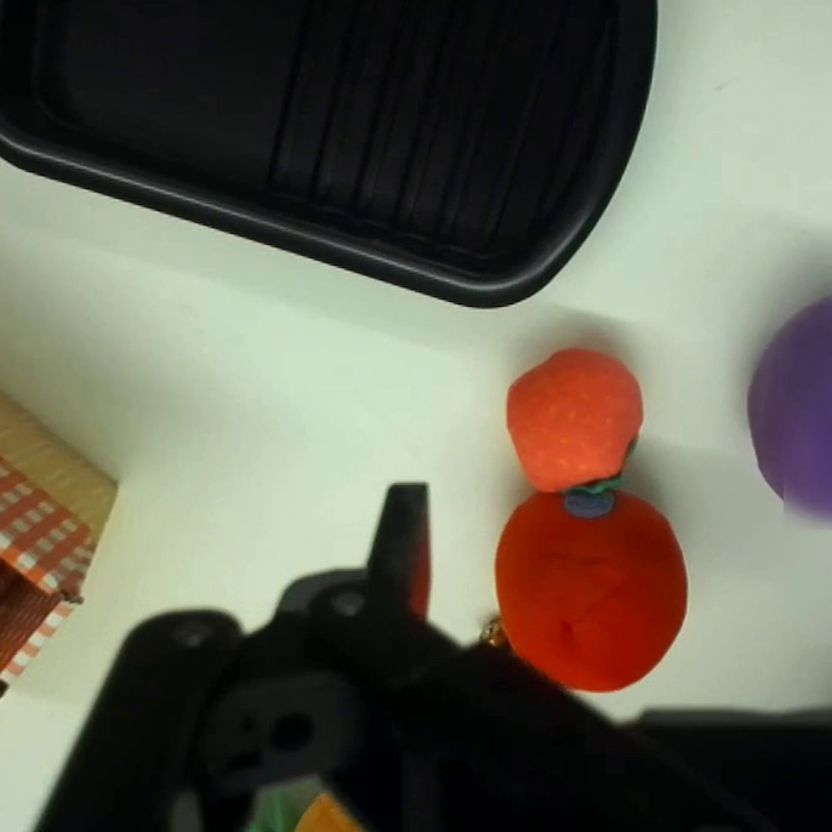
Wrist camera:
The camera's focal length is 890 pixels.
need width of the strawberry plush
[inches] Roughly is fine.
roughly 2 inches
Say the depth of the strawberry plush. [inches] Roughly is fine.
roughly 13 inches
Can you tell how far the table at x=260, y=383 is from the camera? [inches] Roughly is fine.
roughly 15 inches
